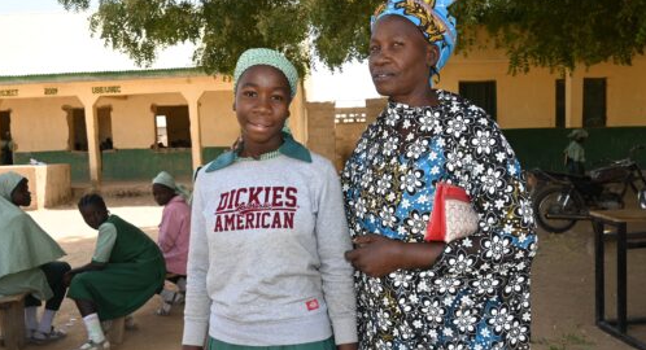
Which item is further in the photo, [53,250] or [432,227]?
[53,250]

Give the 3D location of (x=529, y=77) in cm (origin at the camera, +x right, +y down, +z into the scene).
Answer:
(472, -224, 1349)

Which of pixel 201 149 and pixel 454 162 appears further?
pixel 201 149

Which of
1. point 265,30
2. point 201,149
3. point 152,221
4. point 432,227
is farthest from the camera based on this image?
point 201,149

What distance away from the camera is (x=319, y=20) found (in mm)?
6229

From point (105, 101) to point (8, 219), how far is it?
1426 cm

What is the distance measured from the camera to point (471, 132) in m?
1.55

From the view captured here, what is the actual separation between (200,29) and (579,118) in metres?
8.70

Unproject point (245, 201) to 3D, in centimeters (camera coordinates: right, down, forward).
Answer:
(-21, 7, 163)

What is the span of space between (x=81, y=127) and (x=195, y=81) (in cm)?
627

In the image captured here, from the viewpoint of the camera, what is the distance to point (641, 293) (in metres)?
5.37

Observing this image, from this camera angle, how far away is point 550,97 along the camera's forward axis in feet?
44.8

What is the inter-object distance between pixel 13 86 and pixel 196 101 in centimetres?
503

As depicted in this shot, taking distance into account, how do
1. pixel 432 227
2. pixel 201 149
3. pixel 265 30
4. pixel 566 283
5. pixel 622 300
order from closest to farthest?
pixel 432 227, pixel 622 300, pixel 566 283, pixel 265 30, pixel 201 149

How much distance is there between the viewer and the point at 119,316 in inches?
176

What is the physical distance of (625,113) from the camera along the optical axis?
13.6 meters

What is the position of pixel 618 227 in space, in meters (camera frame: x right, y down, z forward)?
(2.14, 0.38, 4.30)

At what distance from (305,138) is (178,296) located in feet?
29.6

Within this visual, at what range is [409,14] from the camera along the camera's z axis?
161 cm

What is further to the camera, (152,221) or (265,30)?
(152,221)

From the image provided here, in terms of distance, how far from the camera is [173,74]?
1412 centimetres

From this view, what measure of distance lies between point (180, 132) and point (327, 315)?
60.9 ft

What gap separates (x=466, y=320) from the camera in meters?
1.58
